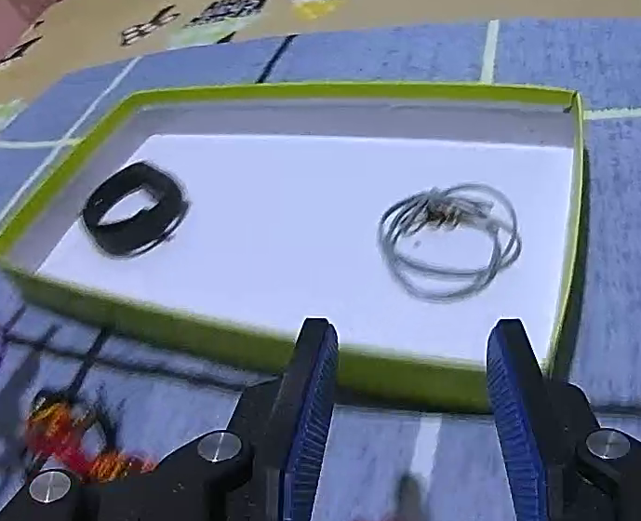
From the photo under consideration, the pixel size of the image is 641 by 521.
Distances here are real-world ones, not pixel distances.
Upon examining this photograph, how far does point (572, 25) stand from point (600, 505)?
355 millimetres

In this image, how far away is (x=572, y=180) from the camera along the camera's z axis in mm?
231

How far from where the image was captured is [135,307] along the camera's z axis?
0.221 m

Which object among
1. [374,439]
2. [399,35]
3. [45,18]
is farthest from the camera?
[45,18]

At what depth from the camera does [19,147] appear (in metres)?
0.426

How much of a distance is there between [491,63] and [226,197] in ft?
0.583

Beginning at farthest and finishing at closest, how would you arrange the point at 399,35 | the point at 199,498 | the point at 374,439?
the point at 399,35, the point at 374,439, the point at 199,498

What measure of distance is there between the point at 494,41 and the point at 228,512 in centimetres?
34.5

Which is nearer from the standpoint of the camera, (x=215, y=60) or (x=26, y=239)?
(x=26, y=239)

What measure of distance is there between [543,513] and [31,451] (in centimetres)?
22.0

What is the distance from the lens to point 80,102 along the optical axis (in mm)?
452

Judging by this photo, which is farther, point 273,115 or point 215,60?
point 215,60

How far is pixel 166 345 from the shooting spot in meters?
0.240

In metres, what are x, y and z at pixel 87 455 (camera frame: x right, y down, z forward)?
(-0.093, 0.077, 0.204)

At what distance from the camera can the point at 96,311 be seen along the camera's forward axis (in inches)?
9.67

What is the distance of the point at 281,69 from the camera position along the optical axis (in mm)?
387

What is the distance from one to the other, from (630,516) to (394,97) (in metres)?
0.252

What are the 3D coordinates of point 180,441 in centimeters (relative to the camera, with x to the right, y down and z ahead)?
(-5.5, 6.9, 20.8)

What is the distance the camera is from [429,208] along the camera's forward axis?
24.5cm

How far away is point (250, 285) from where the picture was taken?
25.4 cm

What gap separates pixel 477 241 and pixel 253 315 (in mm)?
100

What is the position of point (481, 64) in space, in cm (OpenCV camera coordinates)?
(9.7, -12.0, 32.7)

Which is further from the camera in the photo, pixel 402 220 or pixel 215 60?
pixel 215 60
